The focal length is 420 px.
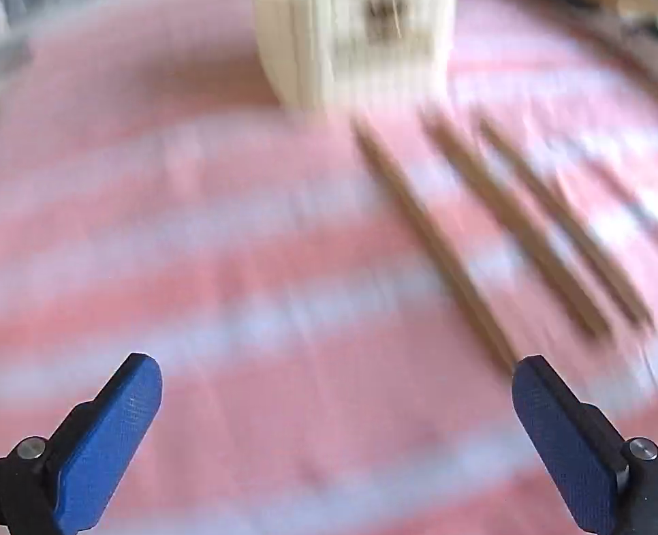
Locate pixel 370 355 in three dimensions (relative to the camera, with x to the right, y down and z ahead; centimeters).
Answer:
(2.3, 4.8, 22.5)

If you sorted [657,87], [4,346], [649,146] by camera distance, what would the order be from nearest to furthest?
[4,346] → [649,146] → [657,87]

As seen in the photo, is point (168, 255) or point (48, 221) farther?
point (48, 221)

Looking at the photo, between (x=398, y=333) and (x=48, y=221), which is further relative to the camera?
(x=48, y=221)

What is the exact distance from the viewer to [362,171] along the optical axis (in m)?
0.305

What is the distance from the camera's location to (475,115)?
13.53 inches

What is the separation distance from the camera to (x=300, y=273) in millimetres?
256

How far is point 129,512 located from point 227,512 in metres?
0.053

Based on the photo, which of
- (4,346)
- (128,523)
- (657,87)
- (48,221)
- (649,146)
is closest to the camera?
(128,523)

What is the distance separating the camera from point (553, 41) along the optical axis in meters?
0.442

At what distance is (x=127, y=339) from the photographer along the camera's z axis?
0.232 m

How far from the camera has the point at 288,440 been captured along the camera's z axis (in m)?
0.198

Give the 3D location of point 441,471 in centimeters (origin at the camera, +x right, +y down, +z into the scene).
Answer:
(5.4, 10.1, 18.5)

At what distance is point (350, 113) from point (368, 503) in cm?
29.7

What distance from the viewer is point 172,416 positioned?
20.5 centimetres

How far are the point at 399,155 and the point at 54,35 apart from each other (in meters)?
0.672

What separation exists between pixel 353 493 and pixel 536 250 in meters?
0.190

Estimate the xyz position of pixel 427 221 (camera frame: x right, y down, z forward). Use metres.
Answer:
(0.066, -0.031, 0.276)

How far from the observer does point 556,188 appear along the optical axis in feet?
0.957

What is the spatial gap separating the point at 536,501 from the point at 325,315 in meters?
0.156

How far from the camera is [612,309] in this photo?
0.750ft

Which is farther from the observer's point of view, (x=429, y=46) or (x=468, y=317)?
(x=429, y=46)

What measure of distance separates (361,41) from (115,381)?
299 millimetres
